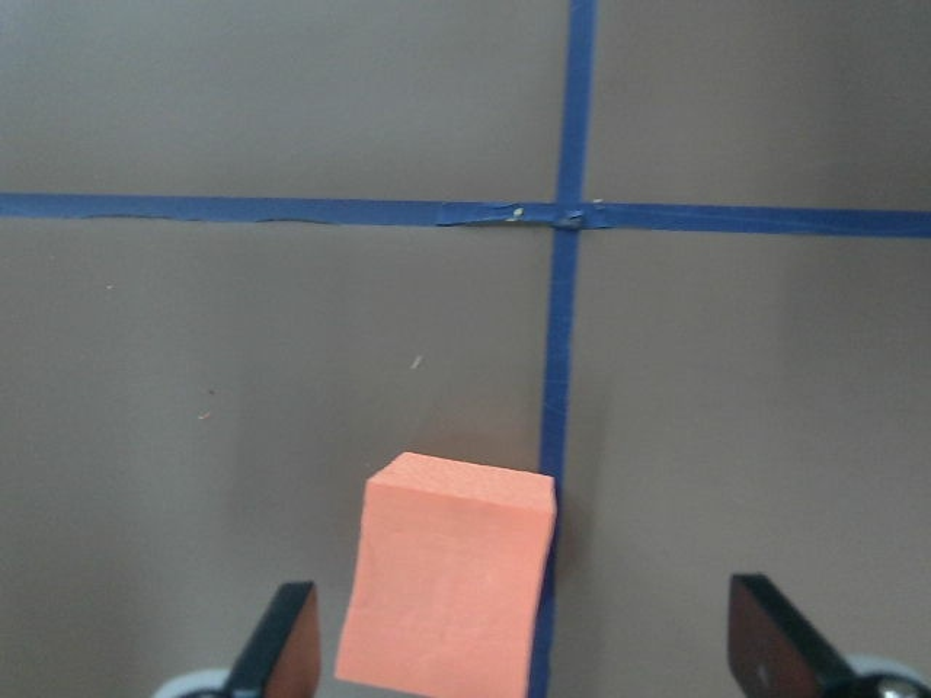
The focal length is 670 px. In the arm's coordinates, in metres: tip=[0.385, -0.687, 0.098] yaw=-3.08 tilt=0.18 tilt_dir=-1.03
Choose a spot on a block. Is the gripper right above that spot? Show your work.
Block: pixel (521, 620)
Going straight down, the gripper lands at: (521, 552)
Error right in the picture: about 0.000 m
Error up in the picture: about -0.021 m
Picture right, in the arm's axes = (cos(yaw), sin(yaw)) = (cos(-3.08), sin(-3.08)) = (-0.998, -0.062)
Picture up, in the arm's axes = (-sin(yaw), cos(yaw)) = (0.062, -0.998)
Move = error right * picture right + error up * picture up = 0.000 * (-0.998, -0.062) + (-0.021) * (0.062, -0.998) = (-0.001, 0.021) m
Target = tip + move = (0.385, -0.687) + (-0.001, 0.021) = (0.384, -0.666) m
Length of the move = sqrt((-0.001)^2 + 0.021^2) = 0.021 m
Lined up (within 0.02 m)? 0.021 >= 0.02, so no
